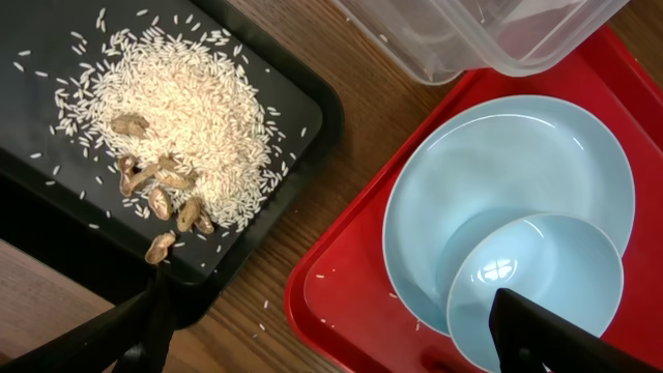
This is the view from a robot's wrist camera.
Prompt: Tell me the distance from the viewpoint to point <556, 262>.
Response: about 10.3 in

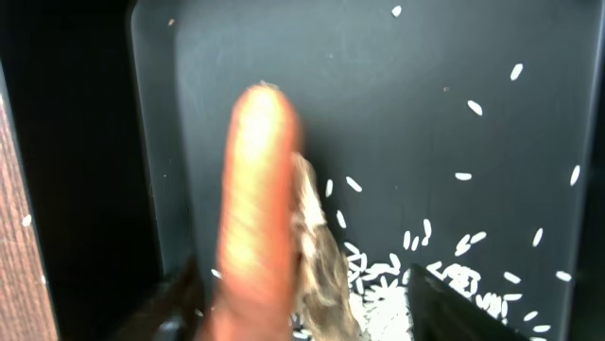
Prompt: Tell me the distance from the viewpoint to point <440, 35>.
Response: about 4.2 in

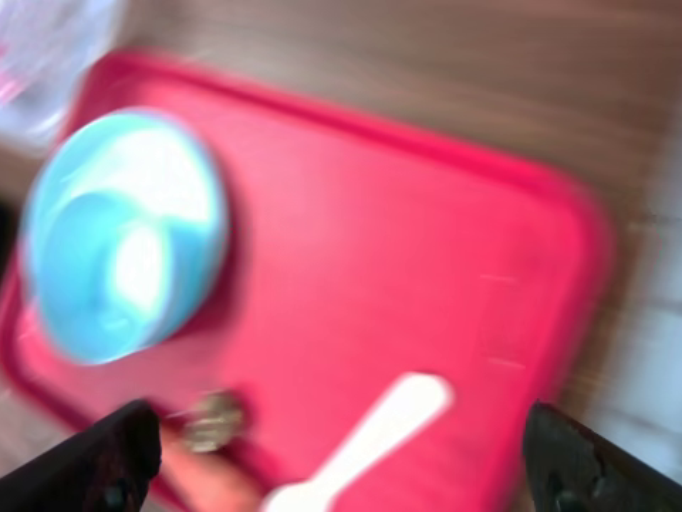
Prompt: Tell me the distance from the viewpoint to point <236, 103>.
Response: about 13.6 in

